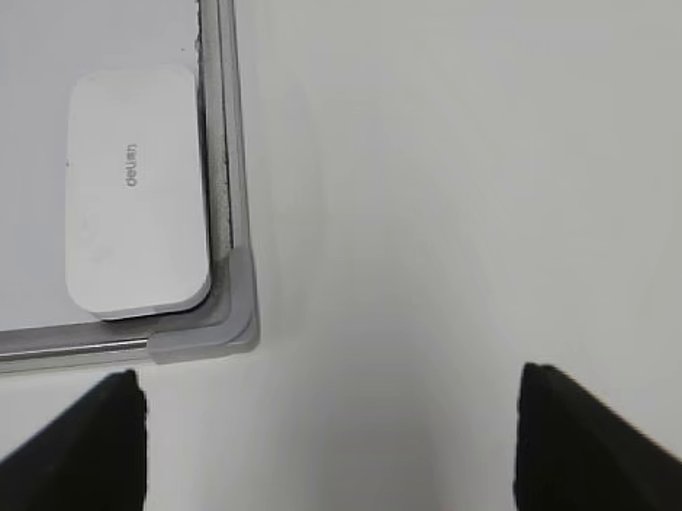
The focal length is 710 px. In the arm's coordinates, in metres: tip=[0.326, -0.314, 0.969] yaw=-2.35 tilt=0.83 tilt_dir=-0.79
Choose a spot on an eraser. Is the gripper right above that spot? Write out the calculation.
Eraser: pixel (135, 189)
Where the gripper would land: (319, 509)
Gap right in the image ≈ -0.082 m
Gap up in the image ≈ 0.137 m
Image right, in the arm's axes = (cos(yaw), sin(yaw)) = (cos(-2.35), sin(-2.35)) = (-0.703, -0.711)
Image up, in the arm's axes = (-sin(yaw), cos(yaw)) = (0.711, -0.703)
Move = gap right × image right + gap up × image up = -0.082 × (-0.703, -0.711) + 0.137 × (0.711, -0.703) = (0.155, -0.038) m
Goal = tip + move = (0.326, -0.314) + (0.155, -0.038) = (0.481, -0.352) m
Length of the move = √(0.155² + (-0.038)²) = 0.160 m
Lined up (within 0.02 m)? 0.160 ≥ 0.02, so no
